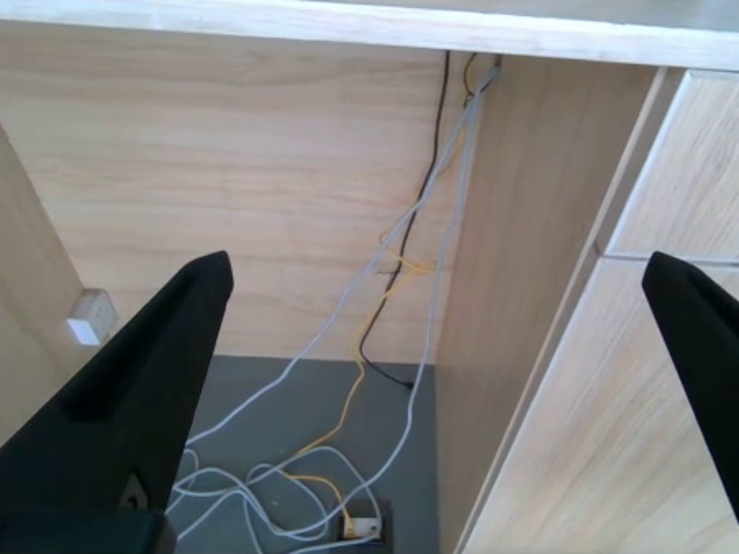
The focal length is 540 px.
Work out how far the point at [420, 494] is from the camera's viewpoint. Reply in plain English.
1044 mm from the camera.
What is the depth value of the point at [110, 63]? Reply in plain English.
Estimated at 809 mm.
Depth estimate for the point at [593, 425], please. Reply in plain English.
Estimated at 485 mm.
